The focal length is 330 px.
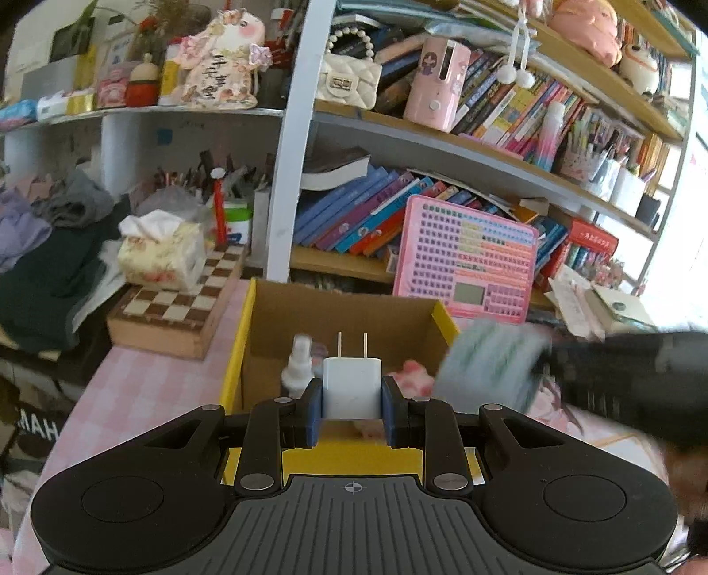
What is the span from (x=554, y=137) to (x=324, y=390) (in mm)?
695

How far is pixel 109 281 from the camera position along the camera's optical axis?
403 millimetres

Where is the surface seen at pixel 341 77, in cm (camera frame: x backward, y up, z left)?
(-44.0, 36.7, 2.2)

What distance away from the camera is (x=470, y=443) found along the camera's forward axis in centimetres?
8.9

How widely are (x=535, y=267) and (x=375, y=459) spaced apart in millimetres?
689

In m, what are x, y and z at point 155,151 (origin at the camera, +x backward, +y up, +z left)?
(-0.688, 0.408, 0.528)

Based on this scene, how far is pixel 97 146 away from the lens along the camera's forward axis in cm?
56.5

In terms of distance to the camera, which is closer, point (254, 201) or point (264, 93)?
point (264, 93)

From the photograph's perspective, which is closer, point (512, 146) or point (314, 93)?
point (314, 93)

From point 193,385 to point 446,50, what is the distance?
0.606 m

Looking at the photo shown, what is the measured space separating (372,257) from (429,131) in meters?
0.286

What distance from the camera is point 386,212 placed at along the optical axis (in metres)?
0.638

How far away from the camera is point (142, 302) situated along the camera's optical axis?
15.38 inches

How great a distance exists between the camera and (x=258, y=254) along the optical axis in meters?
0.653

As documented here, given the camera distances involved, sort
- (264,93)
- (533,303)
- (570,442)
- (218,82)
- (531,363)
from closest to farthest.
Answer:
(570,442) < (531,363) < (218,82) < (264,93) < (533,303)

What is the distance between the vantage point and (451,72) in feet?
1.366

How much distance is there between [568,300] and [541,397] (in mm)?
297

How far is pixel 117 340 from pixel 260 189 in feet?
1.249

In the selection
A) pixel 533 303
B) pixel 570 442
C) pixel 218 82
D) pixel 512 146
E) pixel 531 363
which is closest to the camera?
pixel 570 442

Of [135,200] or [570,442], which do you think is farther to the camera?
[135,200]

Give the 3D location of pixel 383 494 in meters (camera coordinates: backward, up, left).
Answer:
(-0.057, -0.037, -0.006)

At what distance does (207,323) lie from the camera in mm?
402

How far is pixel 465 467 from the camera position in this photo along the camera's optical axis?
0.209ft
